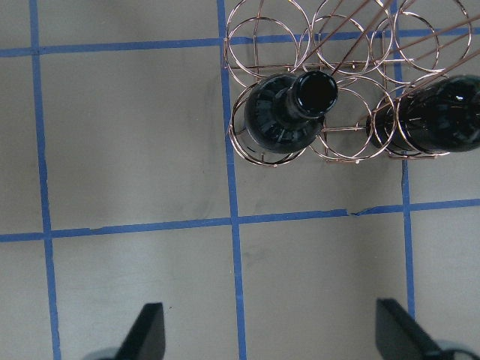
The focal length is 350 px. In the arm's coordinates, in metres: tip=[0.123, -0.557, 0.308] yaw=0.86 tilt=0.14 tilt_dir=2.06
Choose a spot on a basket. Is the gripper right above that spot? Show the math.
Basket: at (353, 44)
Where the gripper would land: (240, 232)
Error right in the picture ≈ 0.157 m
Error up in the picture ≈ 0.251 m
Picture right, in the arm's axes = (cos(yaw), sin(yaw)) = (cos(0.86), sin(0.86)) = (0.652, 0.758)
Picture up, in the arm's axes = (-sin(yaw), cos(yaw)) = (-0.758, 0.652)
Move = error right · picture right + error up · picture up = 0.157 · (0.652, 0.758) + 0.251 · (-0.758, 0.652) = (-0.088, 0.283) m
Goal = tip + move = (0.123, -0.557) + (-0.088, 0.283) = (0.035, -0.274) m
Distance to move = √((-0.088)² + 0.283²) = 0.296 m
Lined up (within 0.02 m)? 0.296 ≥ 0.02, so no
